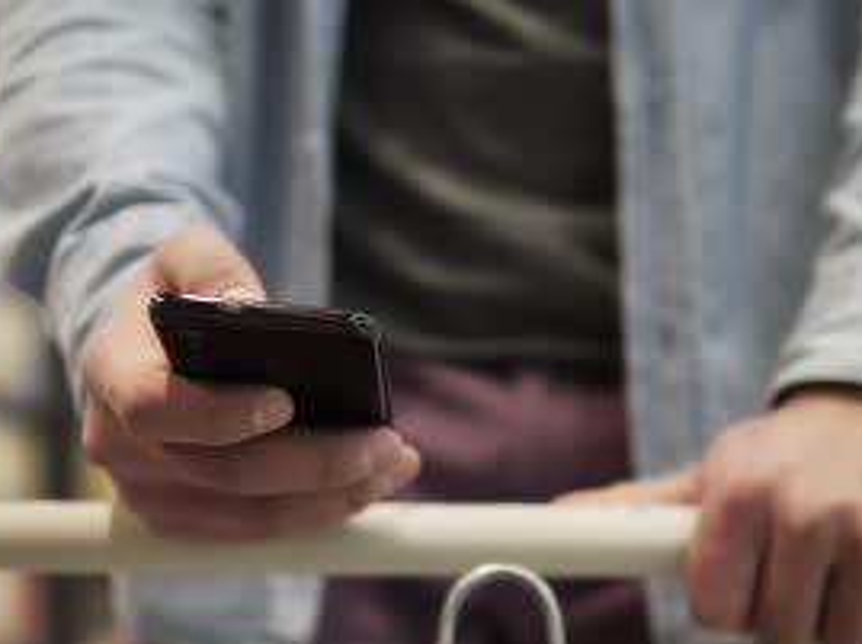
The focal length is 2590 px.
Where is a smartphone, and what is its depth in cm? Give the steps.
Pixel: (280, 354)
Edge pixels: (152, 315), (386, 386)
Apparent size = sqrt((386 - 152)^2 + (386 - 315)^2) = 245 px
True size: about 8.9 cm
Depth = focal length * true size / apparent size = 2590 * 8.9 / 245 = 94.1 cm
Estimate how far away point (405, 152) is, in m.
1.361
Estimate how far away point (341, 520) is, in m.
1.064
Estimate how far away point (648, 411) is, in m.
1.290
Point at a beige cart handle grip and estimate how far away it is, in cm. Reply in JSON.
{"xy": [405, 543], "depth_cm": 105.1}
